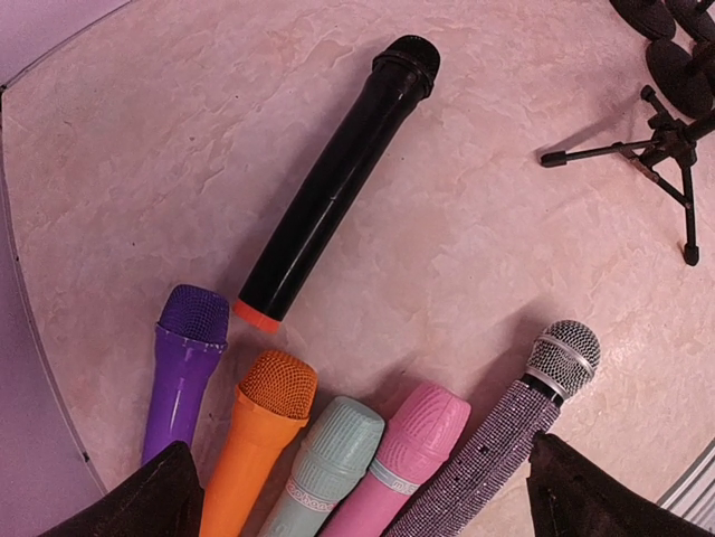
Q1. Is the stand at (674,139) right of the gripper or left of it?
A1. Right, no doubt.

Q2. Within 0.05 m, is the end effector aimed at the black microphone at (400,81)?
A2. nope

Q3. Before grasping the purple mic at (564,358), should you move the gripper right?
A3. yep

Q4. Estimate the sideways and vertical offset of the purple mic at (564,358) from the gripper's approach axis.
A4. Move 13.2 cm right and 6.4 cm down.

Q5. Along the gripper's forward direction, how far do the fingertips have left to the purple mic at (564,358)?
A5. About 11.5 cm along the axis.

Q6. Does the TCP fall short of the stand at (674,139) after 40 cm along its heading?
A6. nope

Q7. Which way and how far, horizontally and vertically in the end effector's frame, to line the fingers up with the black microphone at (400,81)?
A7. You'd move 2.9 cm right and 9.3 cm up.

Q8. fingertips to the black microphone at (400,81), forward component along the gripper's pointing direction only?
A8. About 22.5 cm, forward only.

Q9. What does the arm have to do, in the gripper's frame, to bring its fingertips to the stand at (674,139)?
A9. The gripper should go 26.3 cm right, 7.7 cm up and 20.2 cm forward.

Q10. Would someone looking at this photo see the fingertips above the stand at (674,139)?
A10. Nope.

